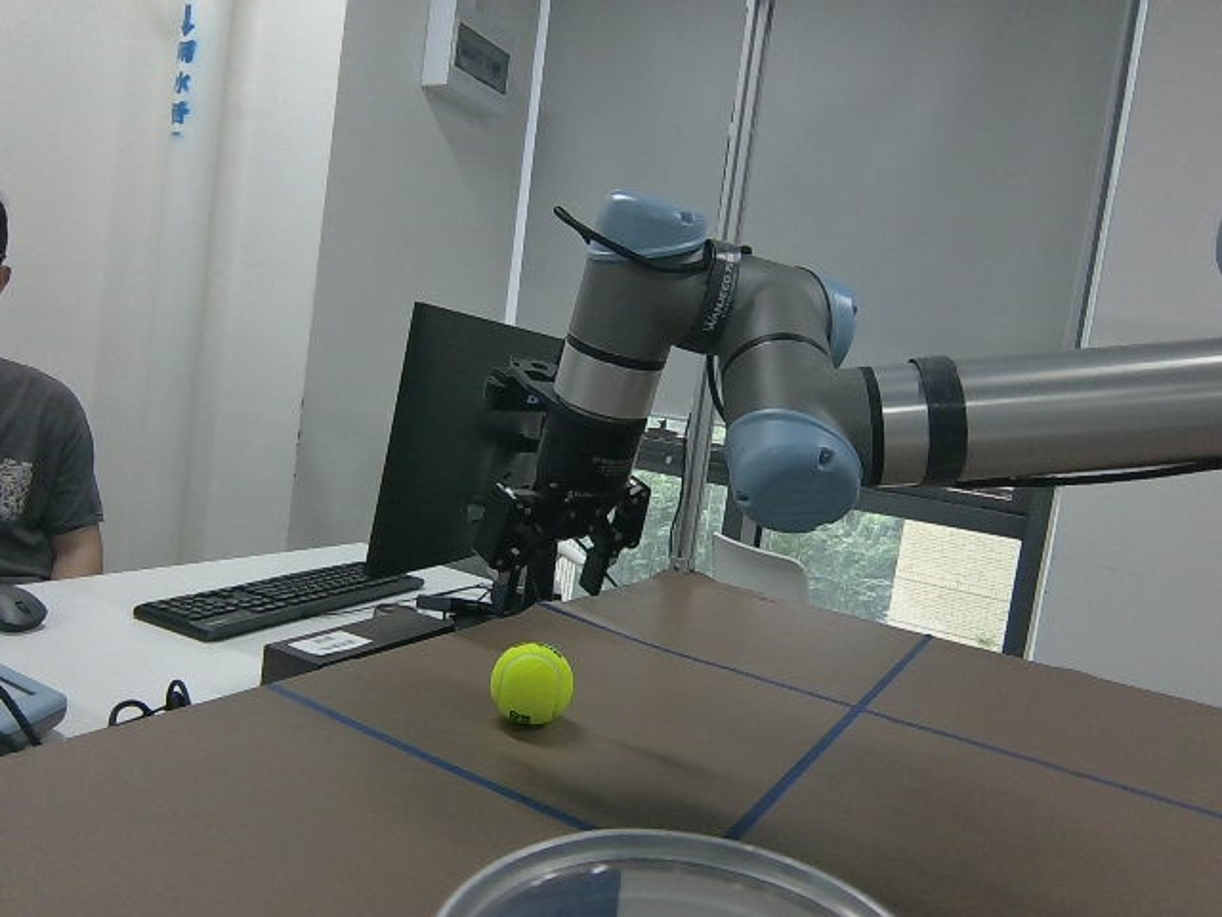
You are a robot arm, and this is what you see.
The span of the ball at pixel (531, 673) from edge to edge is 6.7 cm.
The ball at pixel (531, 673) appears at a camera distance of 71.8 cm.
